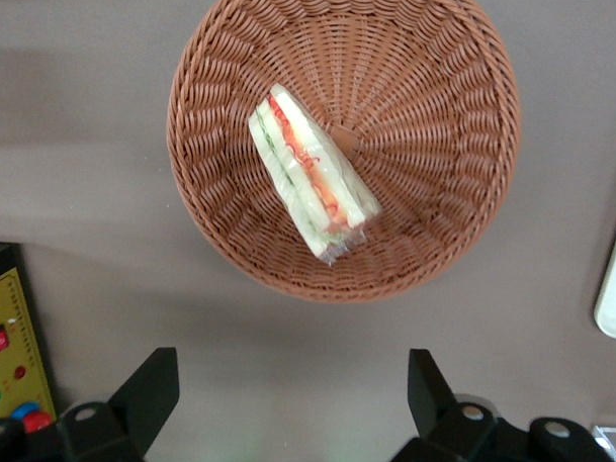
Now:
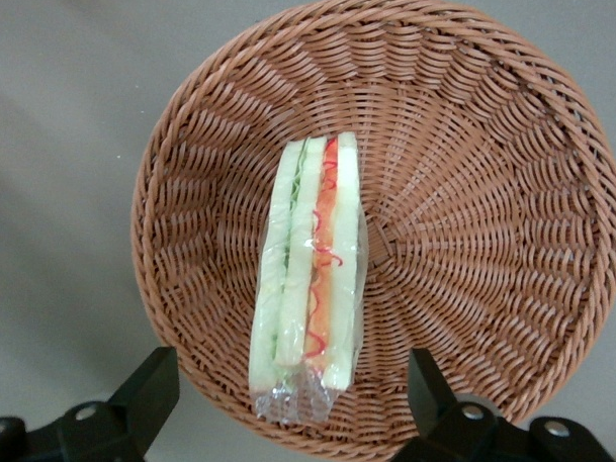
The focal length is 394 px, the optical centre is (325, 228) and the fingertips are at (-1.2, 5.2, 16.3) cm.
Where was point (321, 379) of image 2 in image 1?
[347, 223]
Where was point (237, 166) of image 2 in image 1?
[233, 157]
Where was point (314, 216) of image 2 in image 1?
[287, 146]
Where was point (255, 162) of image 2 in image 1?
[241, 146]
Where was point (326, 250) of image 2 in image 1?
[306, 158]
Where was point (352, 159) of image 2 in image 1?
[289, 100]
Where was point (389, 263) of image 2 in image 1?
[360, 156]
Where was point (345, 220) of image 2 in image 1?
[304, 135]
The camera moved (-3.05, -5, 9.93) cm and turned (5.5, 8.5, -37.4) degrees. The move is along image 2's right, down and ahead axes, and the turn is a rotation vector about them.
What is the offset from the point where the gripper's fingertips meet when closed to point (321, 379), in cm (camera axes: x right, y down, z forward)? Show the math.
In image 1: (347, 223)
Lens distortion: small
Without the rotation = (347, 223) rotated by (-5.5, -8.5, 37.4) degrees = (279, 254)
Parallax in y = 254 - 379 = -125 px
Pixels from centre = 254 - 228 = 26 px
Depth = (focal length * move down - pixels from centre * move ahead) / parallax = (394 * (-5) - 26 * 9.93) / (-125) = (-1970 - 258.18) / (-125) = -2228.18 / (-125) = 17.8 cm
Right of the camera = (x - centre x) * depth / focal length = (321 - 325) * 17.8 / 394 = -0.2 cm
Down from the camera = (y - centre y) * depth / focal length = (379 - 228) * 17.8 / 394 = 6.8 cm
From the fingertips = (right, down, depth) - fingertips = (-0.2, 6.8, 17.8) - (-1.2, 5.2, 16.3) = (1.0, 1.6, 1.5) cm
Between the fingers? no
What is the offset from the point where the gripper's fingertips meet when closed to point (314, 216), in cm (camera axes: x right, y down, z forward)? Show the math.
In image 1: (287, 146)
Lens distortion: small
Without the rotation = (287, 146) rotated by (-5.5, -8.5, 37.4) degrees = (278, 157)
Parallax in y = 157 - 216 = -59 px
Pixels from centre = 157 - 228 = -71 px
Depth = (focal length * move down - pixels from centre * move ahead) / parallax = (394 * (-5) - (-71) * 9.93) / (-59) = (-1970 - (-705.03)) / (-59) = -1264.97 / (-59) = 21.4 cm
Right of the camera = (x - centre x) * depth / focal length = (314 - 325) * 21.4 / 394 = -0.6 cm
Down from the camera = (y - centre y) * depth / focal length = (216 - 228) * 21.4 / 394 = -0.7 cm
From the fingertips = (right, down, depth) - fingertips = (-0.6, -0.7, 21.4) - (-1.2, 5.2, 16.3) = (0.6, -5.9, 5.1) cm
Between the fingers? no
